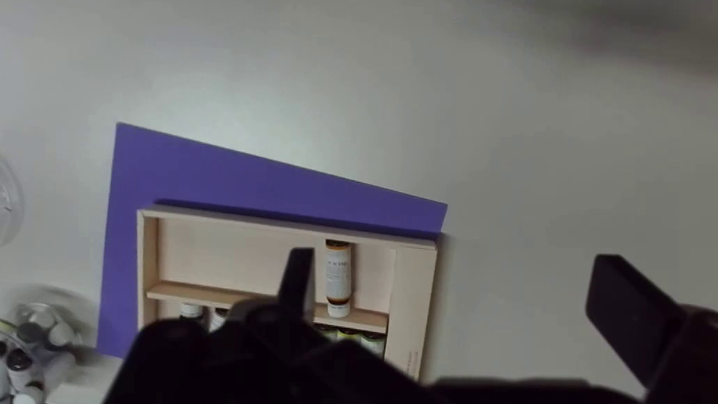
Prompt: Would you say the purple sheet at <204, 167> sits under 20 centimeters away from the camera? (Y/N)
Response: N

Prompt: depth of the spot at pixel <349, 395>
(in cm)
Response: approximately 8.3 centimeters

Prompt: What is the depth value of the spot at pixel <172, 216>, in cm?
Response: approximately 48.2 centimeters

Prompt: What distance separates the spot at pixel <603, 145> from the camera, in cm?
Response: approximately 45.6 centimeters

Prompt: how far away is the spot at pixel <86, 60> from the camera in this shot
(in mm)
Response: approximately 483 millimeters

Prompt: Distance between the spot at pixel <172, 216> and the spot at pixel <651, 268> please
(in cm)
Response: approximately 45.4 centimeters

